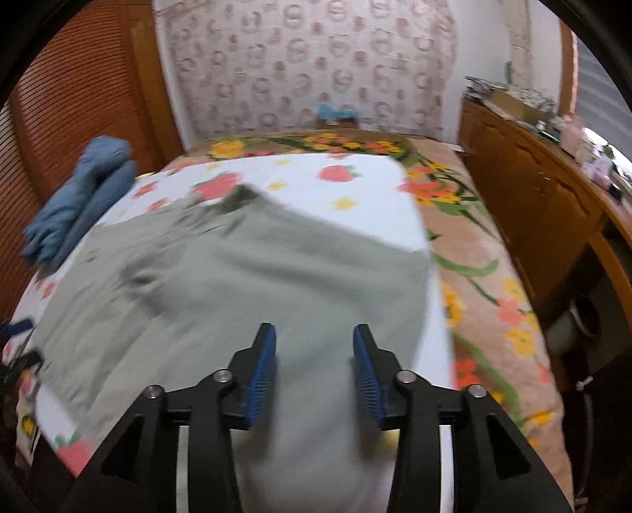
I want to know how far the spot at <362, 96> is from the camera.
The depth is 1530mm.

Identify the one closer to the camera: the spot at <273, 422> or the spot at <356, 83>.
The spot at <273, 422>, it seems.

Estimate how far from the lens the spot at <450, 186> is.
Roughly 653mm.

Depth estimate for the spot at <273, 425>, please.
Its depth is about 96mm.

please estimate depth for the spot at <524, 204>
Approximately 932mm.

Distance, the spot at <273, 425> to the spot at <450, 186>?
~779mm

